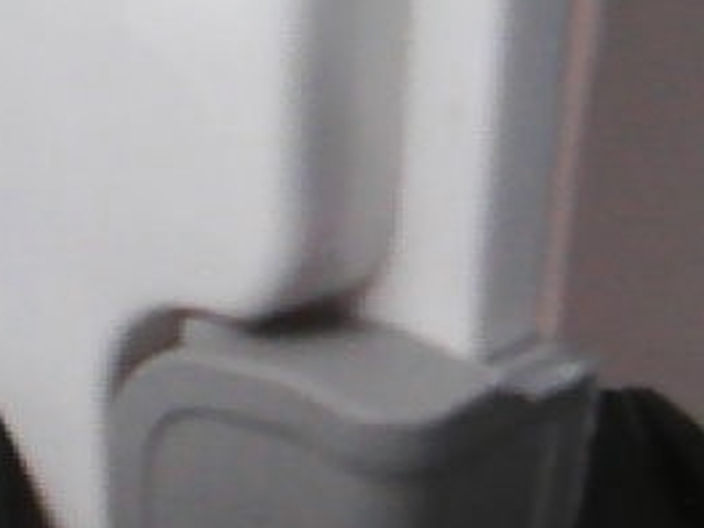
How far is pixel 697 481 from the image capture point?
9.7cm

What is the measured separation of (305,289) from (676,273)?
0.04m

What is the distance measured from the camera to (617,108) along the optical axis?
8.8cm

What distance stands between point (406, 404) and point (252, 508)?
0.048 feet

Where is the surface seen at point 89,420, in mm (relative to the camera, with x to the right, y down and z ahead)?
(-20, 12, 103)

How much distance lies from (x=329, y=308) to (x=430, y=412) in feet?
0.04

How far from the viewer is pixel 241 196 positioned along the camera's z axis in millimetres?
85

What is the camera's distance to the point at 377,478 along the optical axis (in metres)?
0.08

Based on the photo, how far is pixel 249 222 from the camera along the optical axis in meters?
0.09

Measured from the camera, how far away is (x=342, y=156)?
8.4 cm

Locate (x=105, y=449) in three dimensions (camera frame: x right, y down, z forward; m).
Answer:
(-0.019, 0.014, 0.101)

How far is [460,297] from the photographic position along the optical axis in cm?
8.6

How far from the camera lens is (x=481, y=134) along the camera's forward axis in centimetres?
8.4

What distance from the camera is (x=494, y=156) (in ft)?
0.28

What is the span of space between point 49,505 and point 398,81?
52 millimetres

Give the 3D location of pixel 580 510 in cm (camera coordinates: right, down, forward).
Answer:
(1.6, 1.7, 9.7)

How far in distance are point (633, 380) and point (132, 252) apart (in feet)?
0.14
